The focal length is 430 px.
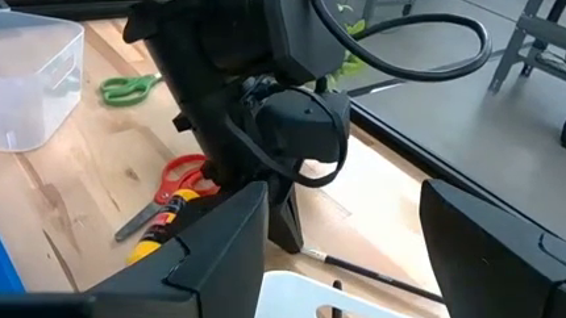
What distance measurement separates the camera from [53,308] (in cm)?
3.7

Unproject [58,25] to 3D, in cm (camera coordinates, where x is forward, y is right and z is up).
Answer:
(46.6, -24.0, 14.3)

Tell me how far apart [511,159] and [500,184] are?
0.913 ft

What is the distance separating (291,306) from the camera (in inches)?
10.10

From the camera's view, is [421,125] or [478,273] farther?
[421,125]

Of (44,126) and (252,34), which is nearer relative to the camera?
(252,34)

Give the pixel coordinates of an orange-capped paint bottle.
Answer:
(155, 235)

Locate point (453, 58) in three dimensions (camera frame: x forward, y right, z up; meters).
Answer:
(3.138, 1.301, 0.767)

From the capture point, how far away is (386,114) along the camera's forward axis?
7.867 ft

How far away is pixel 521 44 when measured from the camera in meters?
2.68

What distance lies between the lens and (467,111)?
8.489 ft

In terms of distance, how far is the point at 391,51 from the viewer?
9.985 feet

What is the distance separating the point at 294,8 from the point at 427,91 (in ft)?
8.79

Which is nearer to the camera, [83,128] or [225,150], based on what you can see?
[225,150]

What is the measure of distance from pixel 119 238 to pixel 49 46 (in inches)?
10.55

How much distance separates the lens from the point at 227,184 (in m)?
0.32

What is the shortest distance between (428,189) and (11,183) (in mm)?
386

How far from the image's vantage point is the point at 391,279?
0.36 m
